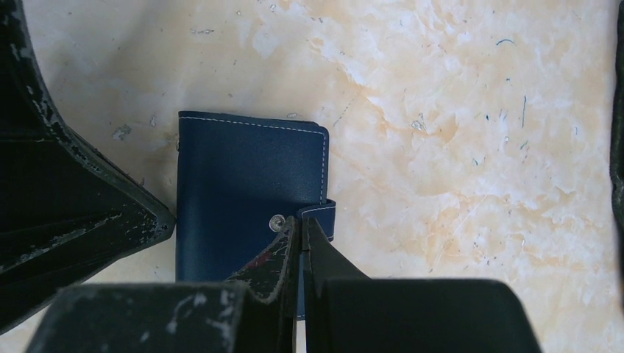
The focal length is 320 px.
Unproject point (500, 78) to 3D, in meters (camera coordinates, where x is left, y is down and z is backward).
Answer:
(-0.140, -0.075, -0.235)

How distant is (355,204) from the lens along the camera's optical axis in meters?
0.20

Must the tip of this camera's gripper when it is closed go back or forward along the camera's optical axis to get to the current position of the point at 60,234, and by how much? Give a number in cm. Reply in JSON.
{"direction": "back", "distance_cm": 4.8}

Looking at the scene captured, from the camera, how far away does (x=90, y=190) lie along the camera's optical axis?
0.341ft

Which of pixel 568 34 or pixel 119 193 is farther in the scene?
pixel 568 34

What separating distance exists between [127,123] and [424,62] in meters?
0.18

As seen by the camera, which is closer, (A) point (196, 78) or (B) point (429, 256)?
(A) point (196, 78)

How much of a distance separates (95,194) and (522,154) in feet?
0.91

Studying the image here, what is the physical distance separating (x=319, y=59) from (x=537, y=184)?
206 mm

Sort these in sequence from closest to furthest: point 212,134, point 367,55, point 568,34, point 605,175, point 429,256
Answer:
1. point 212,134
2. point 367,55
3. point 429,256
4. point 568,34
5. point 605,175

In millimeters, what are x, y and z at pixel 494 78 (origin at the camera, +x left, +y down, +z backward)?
(-135, -74, -233)

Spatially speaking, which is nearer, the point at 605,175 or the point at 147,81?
the point at 147,81

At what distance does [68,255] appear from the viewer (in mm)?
109

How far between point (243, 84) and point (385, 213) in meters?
0.12

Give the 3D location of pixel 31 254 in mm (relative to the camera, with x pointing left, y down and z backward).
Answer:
(75, 20, -84)

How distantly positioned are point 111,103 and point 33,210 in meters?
0.07

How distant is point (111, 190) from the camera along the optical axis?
11.1cm

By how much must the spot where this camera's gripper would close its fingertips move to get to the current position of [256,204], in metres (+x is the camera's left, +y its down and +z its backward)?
(0.024, -0.008, -0.012)

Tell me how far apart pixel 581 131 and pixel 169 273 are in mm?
337

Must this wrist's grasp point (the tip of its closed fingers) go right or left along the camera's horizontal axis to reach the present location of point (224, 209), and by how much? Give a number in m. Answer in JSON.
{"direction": "left", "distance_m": 0.040}

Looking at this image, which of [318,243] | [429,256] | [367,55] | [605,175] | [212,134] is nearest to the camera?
[318,243]

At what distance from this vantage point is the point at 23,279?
100 mm

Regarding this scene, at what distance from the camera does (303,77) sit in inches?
7.13

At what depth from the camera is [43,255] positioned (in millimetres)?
100

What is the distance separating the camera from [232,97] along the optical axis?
168 mm

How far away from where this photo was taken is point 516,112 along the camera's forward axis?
0.796 ft

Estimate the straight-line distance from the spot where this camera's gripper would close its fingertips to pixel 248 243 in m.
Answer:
0.03
